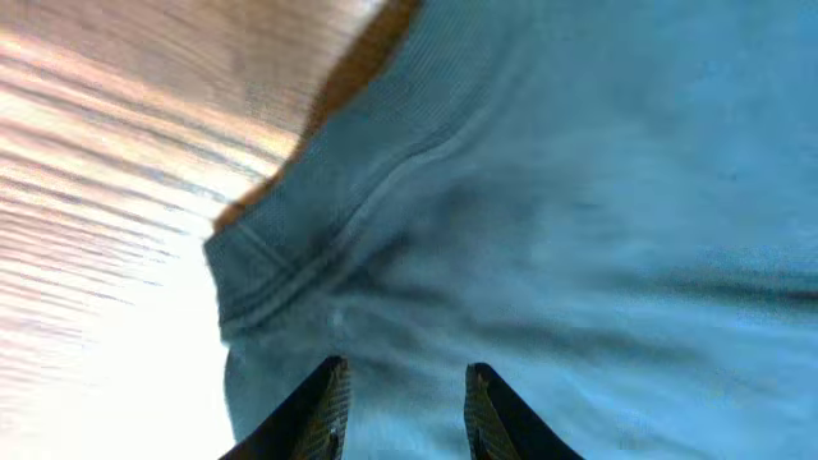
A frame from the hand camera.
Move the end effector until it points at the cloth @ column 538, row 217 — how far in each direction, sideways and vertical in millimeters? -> Right 39 mm, then up 22 mm.
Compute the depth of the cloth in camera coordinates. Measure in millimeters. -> 123 mm.
